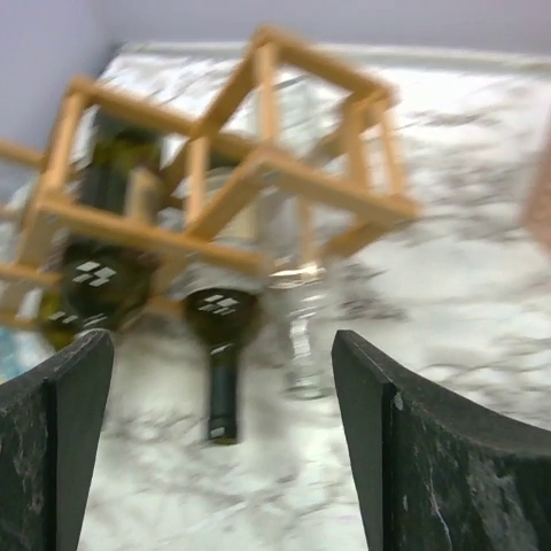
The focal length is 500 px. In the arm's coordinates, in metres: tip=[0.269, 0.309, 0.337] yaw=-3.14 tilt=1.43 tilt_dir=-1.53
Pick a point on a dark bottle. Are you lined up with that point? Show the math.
Dark bottle: pixel (108, 270)
Where the gripper would land, going straight down: (342, 498)
Gap right in the image ≈ -0.138 m
Gap up in the image ≈ 0.139 m
Image right, in the arm's axes = (cos(yaw), sin(yaw)) = (cos(-3.14), sin(-3.14)) = (-1.000, -0.002)
Image up, in the arm's axes = (-sin(yaw), cos(yaw)) = (0.002, -1.000)
Move = gap right × image right + gap up × image up = -0.138 × (-1.000, -0.002) + 0.139 × (0.002, -1.000) = (0.138, -0.139) m
Goal = tip + move = (0.269, 0.309) + (0.138, -0.139) = (0.407, 0.170) m
Length of the move = √(0.138² + (-0.139)²) = 0.196 m
Lined up (within 0.02 m)? 0.196 ≥ 0.02, so no
